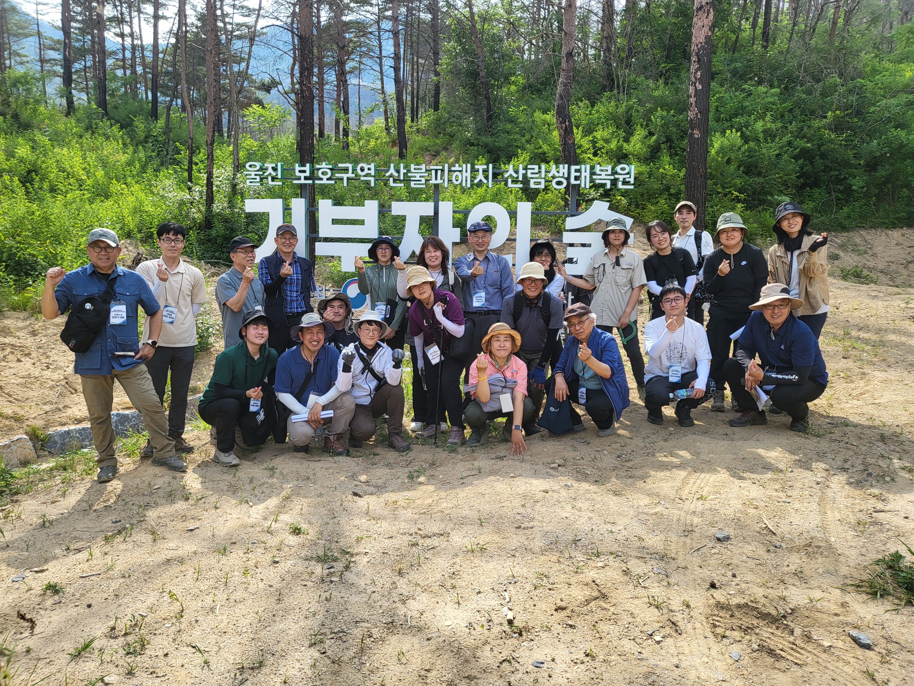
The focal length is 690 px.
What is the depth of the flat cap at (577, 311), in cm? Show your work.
Endpoints: (563, 317), (591, 310)
Actual size: about 21.3 cm
Size in pixels = sqrt((591 - 563)^2 + (317 - 310)^2) = 29 px
Distance from the camera = focal length * actual size / size in pixels = 690 * 21.3 / 29 = 506.8 cm
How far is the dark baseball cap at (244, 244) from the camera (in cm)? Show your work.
Endpoints: (228, 250), (258, 245)
Actual size: about 23.2 cm
Size in pixels = sqrt((258 - 228)^2 + (250 - 245)^2) = 30 px
Distance from the camera = focal length * actual size / size in pixels = 690 * 23.2 / 30 = 533.6 cm
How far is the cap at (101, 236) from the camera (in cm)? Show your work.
Endpoints: (87, 238), (118, 240)
Actual size: about 21.2 cm
Size in pixels = sqrt((118 - 87)^2 + (240 - 238)^2) = 31 px
Distance from the camera = focal length * actual size / size in pixels = 690 * 21.2 / 31 = 471.9 cm
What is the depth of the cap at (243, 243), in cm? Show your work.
Endpoints: (229, 250), (258, 245)
Actual size: about 23.2 cm
Size in pixels = sqrt((258 - 229)^2 + (250 - 245)^2) = 29 px
Distance from the camera = focal length * actual size / size in pixels = 690 * 23.2 / 29 = 552.0 cm
